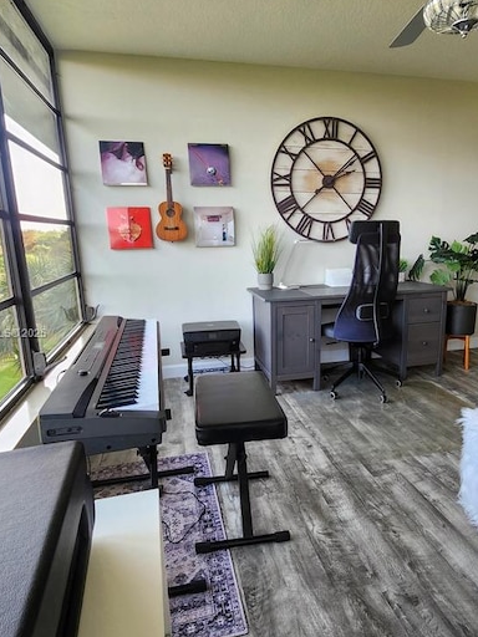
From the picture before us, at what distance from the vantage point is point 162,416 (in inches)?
54.5

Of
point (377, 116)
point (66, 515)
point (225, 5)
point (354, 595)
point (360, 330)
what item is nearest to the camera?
point (66, 515)

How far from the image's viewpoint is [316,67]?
353cm

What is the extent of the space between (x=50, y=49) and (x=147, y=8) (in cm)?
95

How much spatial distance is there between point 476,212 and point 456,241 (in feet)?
1.75

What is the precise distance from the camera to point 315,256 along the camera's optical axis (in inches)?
150

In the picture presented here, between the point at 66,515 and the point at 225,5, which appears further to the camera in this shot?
the point at 225,5

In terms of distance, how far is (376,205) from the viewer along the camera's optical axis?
378 centimetres

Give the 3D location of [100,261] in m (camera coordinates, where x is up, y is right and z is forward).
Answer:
(0.45, -1.10, 3.55)

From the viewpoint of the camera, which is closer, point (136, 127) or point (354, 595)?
point (354, 595)

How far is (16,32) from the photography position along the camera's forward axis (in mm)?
2583

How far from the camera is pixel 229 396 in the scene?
1.81 m

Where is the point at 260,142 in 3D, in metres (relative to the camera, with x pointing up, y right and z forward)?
(1.47, 0.21, 3.58)

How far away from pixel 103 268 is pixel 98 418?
2410 millimetres

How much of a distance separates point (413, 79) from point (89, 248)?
320 centimetres

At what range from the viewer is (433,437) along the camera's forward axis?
2.48 m

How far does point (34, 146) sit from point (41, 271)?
0.74 m

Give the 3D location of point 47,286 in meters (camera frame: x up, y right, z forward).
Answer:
(0.17, -1.06, 2.50)

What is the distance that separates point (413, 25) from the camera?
1989 mm

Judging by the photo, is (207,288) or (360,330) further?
(207,288)

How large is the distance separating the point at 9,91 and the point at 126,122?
1.25 m

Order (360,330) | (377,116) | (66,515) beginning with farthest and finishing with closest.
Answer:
(377,116), (360,330), (66,515)

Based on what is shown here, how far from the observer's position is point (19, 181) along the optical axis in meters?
2.22
